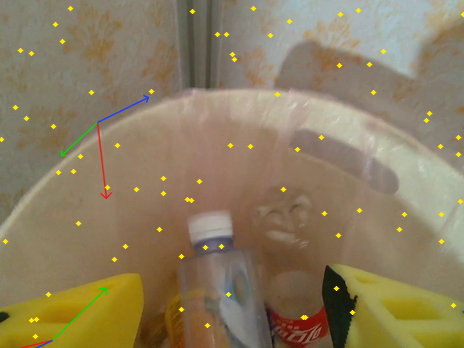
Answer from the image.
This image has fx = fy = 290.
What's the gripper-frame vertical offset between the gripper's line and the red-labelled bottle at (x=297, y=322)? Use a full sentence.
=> According to the wrist camera, the red-labelled bottle at (x=297, y=322) sits relative to the claw's center line at 6.7 in down.
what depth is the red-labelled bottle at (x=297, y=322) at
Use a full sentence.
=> Looking through the camera, the red-labelled bottle at (x=297, y=322) is about 10.5 in away.
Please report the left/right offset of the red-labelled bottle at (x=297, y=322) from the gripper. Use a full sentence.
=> Centering the tool tip on the red-labelled bottle at (x=297, y=322) calls for a sideways translation of 2.4 in right.
